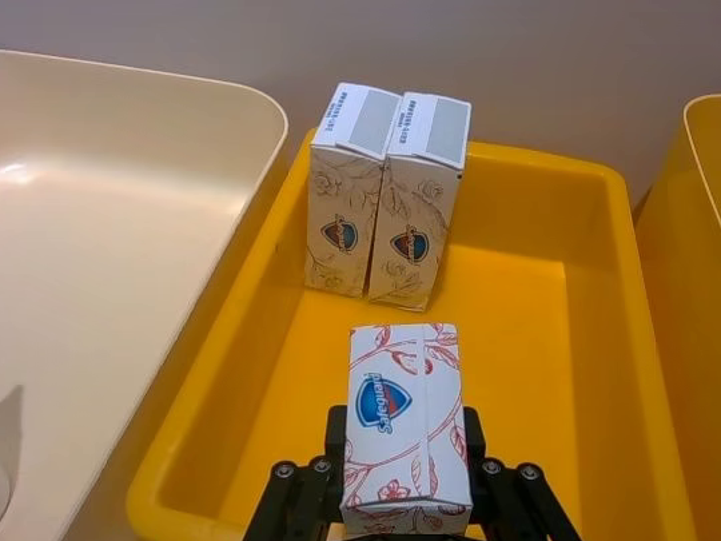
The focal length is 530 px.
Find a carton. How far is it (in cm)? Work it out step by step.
Pixel: (405, 446)
Edge pixels: (346, 429), (464, 427)
Size in pixels = √((464 − 346)² + (429 − 427)²) = 118 px
Actual size ≈ 3.3 cm
Distance from the camera = focal length × actual size ÷ size in pixels = 530 × 3.3 ÷ 118 = 14.8 cm
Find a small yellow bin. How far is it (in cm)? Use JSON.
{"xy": [542, 293], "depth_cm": 32.2}
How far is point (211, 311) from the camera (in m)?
0.211
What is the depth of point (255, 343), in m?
0.236
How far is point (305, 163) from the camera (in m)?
0.281
